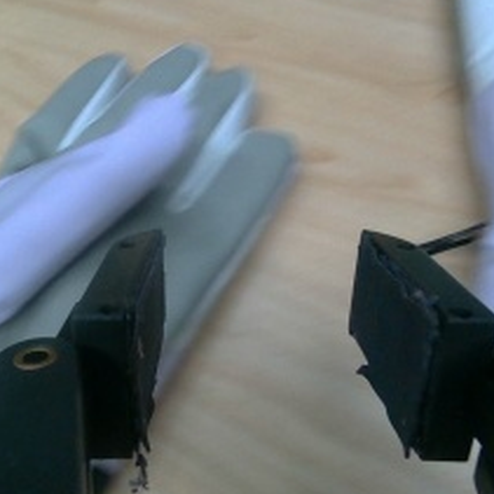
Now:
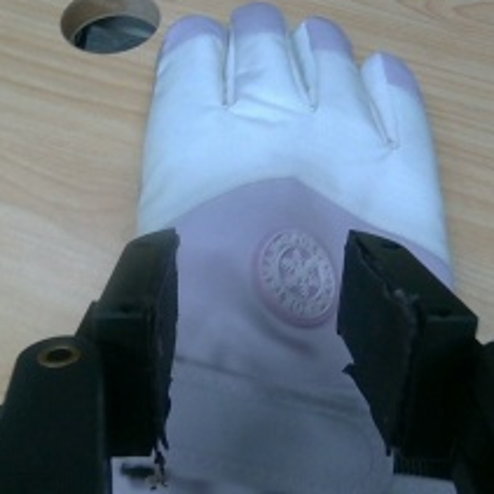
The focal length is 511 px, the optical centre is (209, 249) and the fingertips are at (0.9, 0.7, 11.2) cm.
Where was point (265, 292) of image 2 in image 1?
out of view
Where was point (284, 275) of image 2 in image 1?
out of view
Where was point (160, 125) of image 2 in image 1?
[484, 6]
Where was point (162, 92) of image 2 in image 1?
out of view
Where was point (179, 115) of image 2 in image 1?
out of view
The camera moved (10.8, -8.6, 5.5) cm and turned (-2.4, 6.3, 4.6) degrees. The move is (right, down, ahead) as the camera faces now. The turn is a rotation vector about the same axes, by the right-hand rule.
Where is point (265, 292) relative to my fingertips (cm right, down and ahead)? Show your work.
Same point in image 1: out of view, so can't triangulate
Estimated depth ≈ 14.5 cm
Right of the camera = (x - centre x) · depth / focal length = (265 - 209) · 14.5 / 511 = 1.6 cm
Down from the camera = (y - centre y) · depth / focal length = (292 - 249) · 14.5 / 511 = 1.2 cm
From the fingertips = (right, down, depth) - fingertips = (1.6, 1.2, 14.5) - (0.9, 0.7, 11.2) = (0.7, 0.5, 3.3) cm
Is that point where the fingertips would close? no
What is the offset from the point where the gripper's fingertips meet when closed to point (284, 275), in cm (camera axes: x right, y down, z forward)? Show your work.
Same point in image 1: out of view, so can't triangulate
Estimated depth ≈ 14.7 cm
Right of the camera = (x - centre x) · depth / focal length = (284 - 209) · 14.7 / 511 = 2.2 cm
Down from the camera = (y - centre y) · depth / focal length = (275 - 249) · 14.7 / 511 = 0.7 cm
From the fingertips = (right, down, depth) - fingertips = (2.2, 0.7, 14.7) - (0.9, 0.7, 11.2) = (1.3, 0.0, 3.5) cm
Is that point where the fingertips would close? no
